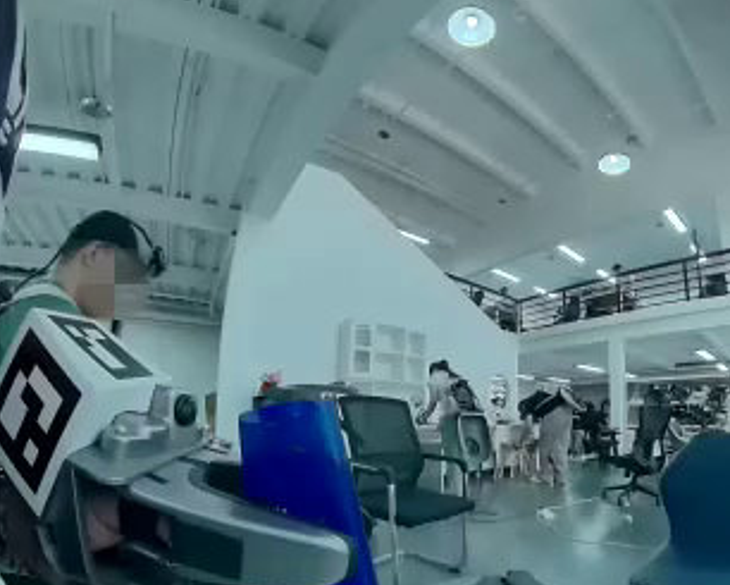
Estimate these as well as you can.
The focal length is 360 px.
Could you estimate how far point (702, 304) is from the camera?
[A] 6.3ft
[B] 1.5ft
[C] 3.1ft
[D] 13.1ft
=> [D] 13.1ft
Tell me how far into the scene point (623, 388) sits, measured from the camera.
[A] 7.6ft
[B] 15.6ft
=> [B] 15.6ft
I need to know which of point (361, 419) and point (270, 165) is farther from the camera.
[A] point (270, 165)
[B] point (361, 419)
=> [A] point (270, 165)
distance camera point (194, 385)
[A] 16.7ft
[B] 9.1ft
[C] 5.0ft
=> [A] 16.7ft
Estimate how far from the lens point (602, 354) is.
[A] 18.1ft
[B] 27.8ft
=> [A] 18.1ft
In three-dimensional space, how far apart are point (702, 304) and point (361, 419)?
[A] 18.1ft
[B] 12.0ft
[C] 8.0ft
[D] 5.3ft
=> [A] 18.1ft
Using depth, how far is point (623, 388) from point (194, 385)?
[A] 21.6ft
[B] 40.7ft
=> [A] 21.6ft
Depth reading at point (323, 268)?
[A] 12.7ft
[B] 125.4ft
[C] 27.2ft
[D] 58.4ft
=> [A] 12.7ft
